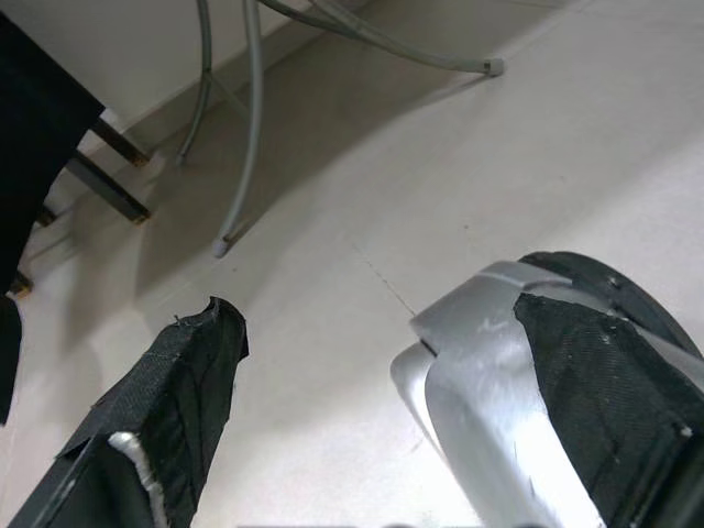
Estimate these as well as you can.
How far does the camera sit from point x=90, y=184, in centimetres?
92 cm
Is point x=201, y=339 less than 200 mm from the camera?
yes
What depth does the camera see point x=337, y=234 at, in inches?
28 in
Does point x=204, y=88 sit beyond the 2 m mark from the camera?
no
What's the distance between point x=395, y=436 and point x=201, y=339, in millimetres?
444 mm
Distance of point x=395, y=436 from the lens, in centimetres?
48 cm
